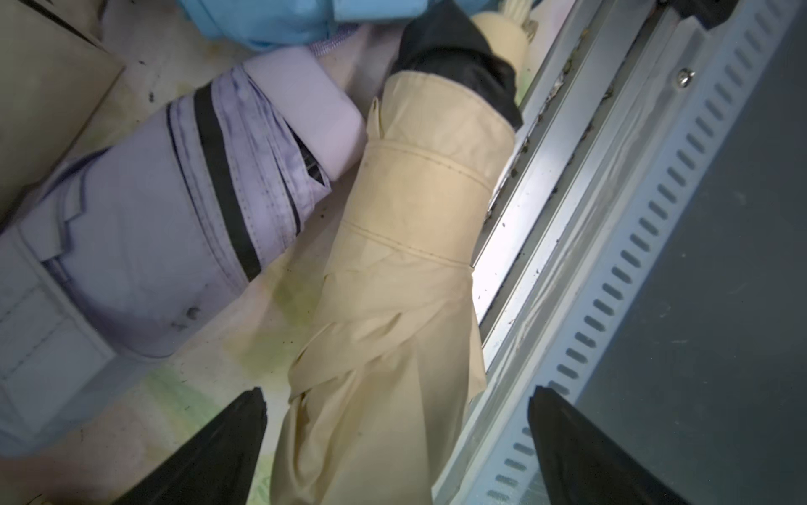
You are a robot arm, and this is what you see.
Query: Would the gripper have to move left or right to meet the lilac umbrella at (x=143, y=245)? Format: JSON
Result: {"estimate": "left"}
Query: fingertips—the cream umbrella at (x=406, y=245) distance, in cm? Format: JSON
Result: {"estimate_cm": 5.1}
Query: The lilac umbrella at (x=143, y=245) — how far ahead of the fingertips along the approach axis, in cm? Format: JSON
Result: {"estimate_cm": 2.0}
